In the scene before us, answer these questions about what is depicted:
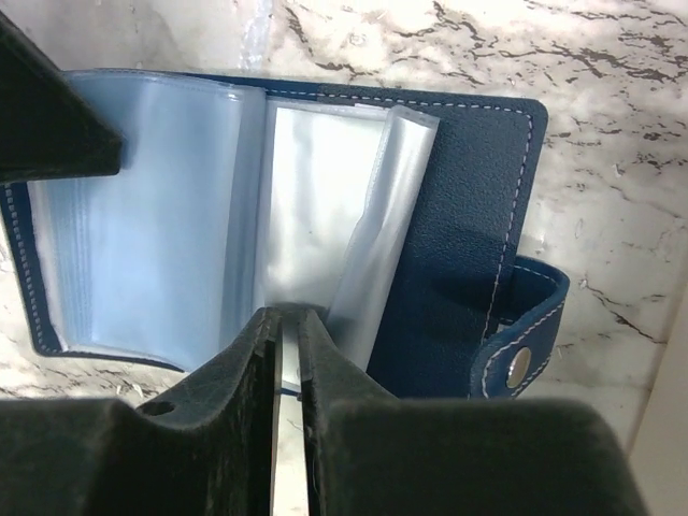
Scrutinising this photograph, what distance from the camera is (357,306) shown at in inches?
5.46

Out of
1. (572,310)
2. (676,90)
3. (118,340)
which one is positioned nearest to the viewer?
(676,90)

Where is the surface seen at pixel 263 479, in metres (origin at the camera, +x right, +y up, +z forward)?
(-0.018, -0.049, 0.101)

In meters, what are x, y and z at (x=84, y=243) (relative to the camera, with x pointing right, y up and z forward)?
(-0.086, 0.005, 0.146)

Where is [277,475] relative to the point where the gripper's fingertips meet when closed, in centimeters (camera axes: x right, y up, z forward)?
(-0.8, -6.4, 3.0)

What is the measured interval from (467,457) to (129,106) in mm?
137

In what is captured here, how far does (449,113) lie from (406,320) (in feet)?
0.195

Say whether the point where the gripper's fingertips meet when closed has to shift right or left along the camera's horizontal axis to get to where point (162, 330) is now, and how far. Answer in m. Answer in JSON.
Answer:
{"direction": "left", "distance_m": 0.044}

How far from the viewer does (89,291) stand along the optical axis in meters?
0.152

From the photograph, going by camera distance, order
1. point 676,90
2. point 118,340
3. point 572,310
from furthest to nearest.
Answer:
1. point 118,340
2. point 572,310
3. point 676,90

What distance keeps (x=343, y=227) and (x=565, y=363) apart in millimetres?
77

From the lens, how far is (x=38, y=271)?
0.488ft

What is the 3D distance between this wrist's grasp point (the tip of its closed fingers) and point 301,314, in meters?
0.010

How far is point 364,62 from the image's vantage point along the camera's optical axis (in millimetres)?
128

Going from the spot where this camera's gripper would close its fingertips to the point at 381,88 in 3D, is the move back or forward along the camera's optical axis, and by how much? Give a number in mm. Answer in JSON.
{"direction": "back", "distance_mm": 20}

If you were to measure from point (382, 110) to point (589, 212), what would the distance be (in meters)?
0.061

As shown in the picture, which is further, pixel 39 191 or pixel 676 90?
pixel 39 191

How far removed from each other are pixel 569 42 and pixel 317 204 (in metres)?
0.075

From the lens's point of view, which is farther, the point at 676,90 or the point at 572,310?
the point at 572,310

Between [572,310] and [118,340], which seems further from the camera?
[118,340]

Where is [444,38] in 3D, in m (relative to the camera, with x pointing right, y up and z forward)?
(0.026, 0.057, 0.123)

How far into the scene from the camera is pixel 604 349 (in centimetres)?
13.8

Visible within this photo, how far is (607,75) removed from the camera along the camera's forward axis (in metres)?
0.118

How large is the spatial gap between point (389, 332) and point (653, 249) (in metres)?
0.073

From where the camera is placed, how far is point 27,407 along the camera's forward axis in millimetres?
32

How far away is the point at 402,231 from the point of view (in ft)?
0.429

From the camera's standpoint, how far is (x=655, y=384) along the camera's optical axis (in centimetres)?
13.8
